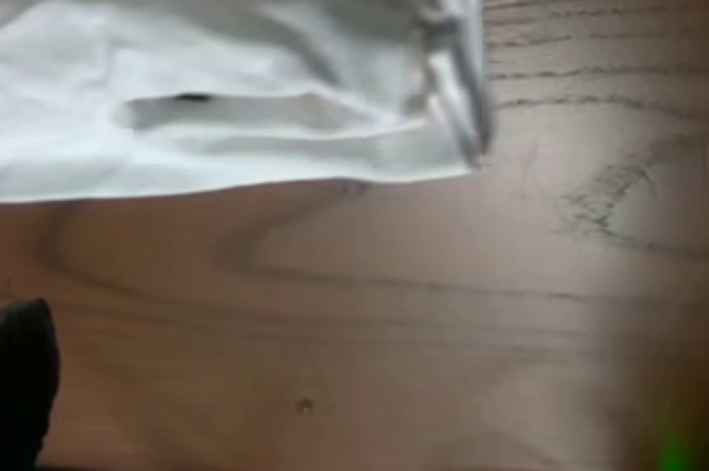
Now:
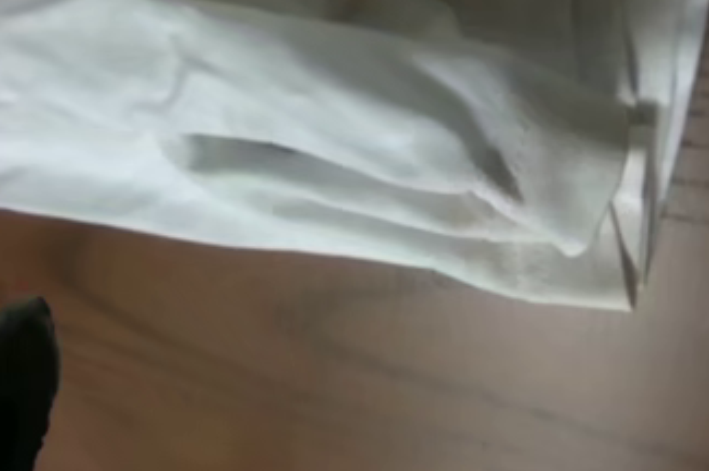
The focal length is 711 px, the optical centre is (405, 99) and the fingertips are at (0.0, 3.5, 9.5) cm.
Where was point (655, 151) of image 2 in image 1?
[465, 50]
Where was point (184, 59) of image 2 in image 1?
[110, 42]
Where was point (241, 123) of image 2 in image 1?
[160, 81]
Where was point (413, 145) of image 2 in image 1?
[271, 66]
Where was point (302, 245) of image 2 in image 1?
[239, 179]
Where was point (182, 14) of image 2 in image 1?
[101, 9]
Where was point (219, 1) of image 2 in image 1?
out of view
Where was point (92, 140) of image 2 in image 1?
[62, 125]
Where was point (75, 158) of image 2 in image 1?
[51, 143]
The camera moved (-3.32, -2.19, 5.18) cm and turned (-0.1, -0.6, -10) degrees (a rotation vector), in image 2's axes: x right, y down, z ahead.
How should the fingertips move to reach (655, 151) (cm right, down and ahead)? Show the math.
In image 1: (465, 50)
Lens distortion: small
With the camera's turn undone = (465, 50) rotated by (0.1, 0.6, 10) degrees = (480, 61)
Parallax in x = 480 - 655 = -175 px
Pixels from centre = 480 - 405 = 75 px
Depth = (focal length * move right - pixels from centre * move ahead) / parallax = (711 * (-3.32) - 75 * 5.18) / (-175) = (-2360.52 - 388.5) / (-175) = -2749.02 / (-175) = 15.7 cm
Right of the camera = (x - centre x) * depth / focal length = (655 - 405) * 15.7 / 711 = 5.5 cm
Down from the camera = (y - centre y) * depth / focal length = (151 - 99) * 15.7 / 711 = 1.1 cm
Offset = (right, down, depth) - fingertips = (5.5, 1.1, 15.7) - (0.0, 3.5, 9.5) = (5.5, -2.4, 6.2) cm
Would the fingertips close on that exact spot? no
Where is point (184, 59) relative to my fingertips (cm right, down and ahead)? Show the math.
In image 1: (110, 42)
Lens distortion: small
With the camera's turn undone = (110, 42) rotated by (0.1, 0.6, 10) degrees = (133, -9)
Parallax in y = -9 - 59 = -68 px
Pixels from centre = -9 - 99 = -108 px
Depth = (focal length * move down - pixels from centre * move ahead) / parallax = (711 * (-2.19) - (-108) * 5.18) / (-68) = (-1557.09 - (-559.44)) / (-68) = -997.65 / (-68) = 14.7 cm
Right of the camera = (x - centre x) * depth / focal length = (184 - 405) * 14.7 / 711 = -4.6 cm
Down from the camera = (y - centre y) * depth / focal length = (59 - 99) * 14.7 / 711 = -0.8 cm
Offset = (right, down, depth) - fingertips = (-4.6, -0.8, 14.7) - (0.0, 3.5, 9.5) = (-4.6, -4.3, 5.2) cm
Would the fingertips close on that exact spot? no
